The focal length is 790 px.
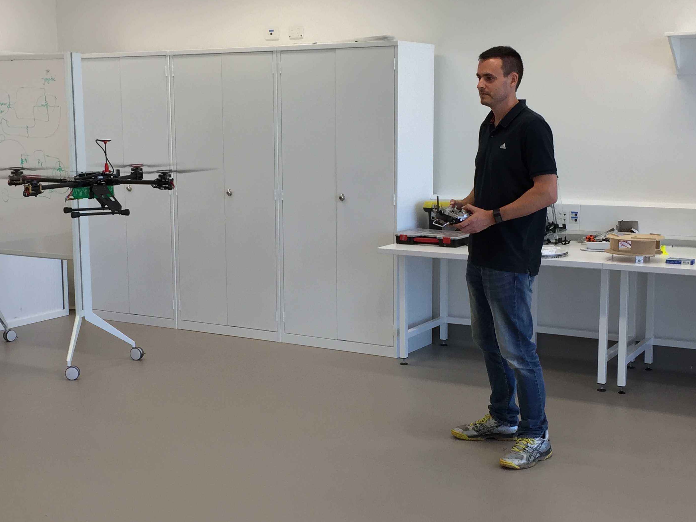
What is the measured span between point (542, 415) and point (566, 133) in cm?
206

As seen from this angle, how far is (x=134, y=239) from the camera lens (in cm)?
559

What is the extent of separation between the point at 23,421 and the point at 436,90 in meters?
3.13

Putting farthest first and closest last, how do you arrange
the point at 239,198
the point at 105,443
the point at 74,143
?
the point at 239,198 → the point at 74,143 → the point at 105,443

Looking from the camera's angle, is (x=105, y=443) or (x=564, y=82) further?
(x=564, y=82)

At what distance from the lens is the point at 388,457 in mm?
3260

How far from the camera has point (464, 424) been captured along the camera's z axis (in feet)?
11.9

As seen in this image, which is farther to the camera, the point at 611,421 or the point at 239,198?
the point at 239,198

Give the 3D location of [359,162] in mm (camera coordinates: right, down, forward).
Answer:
(69, -598, 4749)

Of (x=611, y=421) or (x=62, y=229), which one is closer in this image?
(x=611, y=421)

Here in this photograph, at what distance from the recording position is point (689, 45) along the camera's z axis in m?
4.27

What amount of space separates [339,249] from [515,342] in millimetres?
1942

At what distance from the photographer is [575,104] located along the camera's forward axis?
4.64 m

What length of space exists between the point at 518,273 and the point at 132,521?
5.57ft

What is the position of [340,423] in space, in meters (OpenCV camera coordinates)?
(-0.04, 0.76, 3.67)

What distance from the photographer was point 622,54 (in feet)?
14.7

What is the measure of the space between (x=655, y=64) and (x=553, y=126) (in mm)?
654

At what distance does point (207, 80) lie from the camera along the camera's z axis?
5.17 meters

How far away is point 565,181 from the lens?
474 cm

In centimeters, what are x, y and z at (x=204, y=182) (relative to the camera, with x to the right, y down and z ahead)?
(-97, -53, 530)

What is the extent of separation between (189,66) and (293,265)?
1500 millimetres

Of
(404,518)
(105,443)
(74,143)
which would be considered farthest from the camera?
(74,143)

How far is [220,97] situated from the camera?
514 cm
